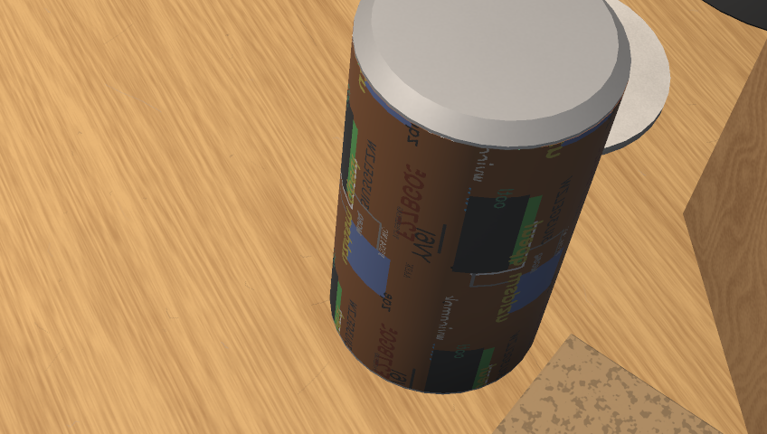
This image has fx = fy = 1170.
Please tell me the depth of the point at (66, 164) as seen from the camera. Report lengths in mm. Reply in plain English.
The camera's distance to the point at (66, 164) comes out to 391mm.
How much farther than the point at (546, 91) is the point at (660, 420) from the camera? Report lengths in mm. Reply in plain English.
From the viewpoint, the point at (660, 420) is farther than the point at (546, 91) by approximately 66mm.
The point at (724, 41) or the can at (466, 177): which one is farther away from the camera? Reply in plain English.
As for the point at (724, 41) and the can at (466, 177), the farther away is the point at (724, 41).
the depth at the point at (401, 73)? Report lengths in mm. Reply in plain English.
The estimated depth of the point at (401, 73) from the camera is 260mm.
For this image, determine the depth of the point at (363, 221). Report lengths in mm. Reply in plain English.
The point at (363, 221) sits 301mm from the camera.
